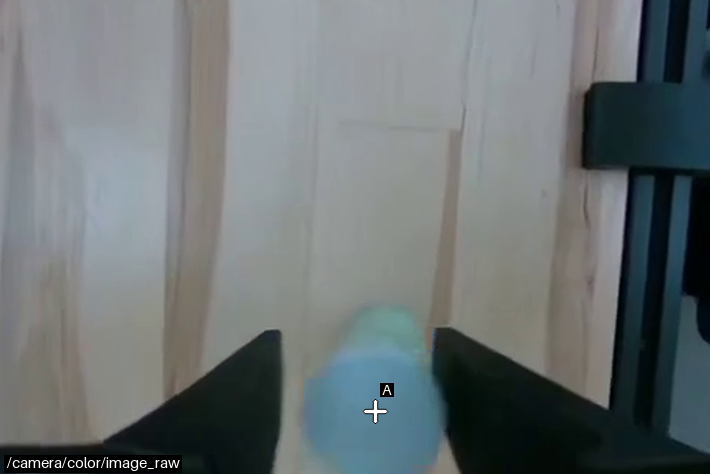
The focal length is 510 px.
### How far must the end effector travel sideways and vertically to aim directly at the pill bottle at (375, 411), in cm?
0.0 right and 0.1 down

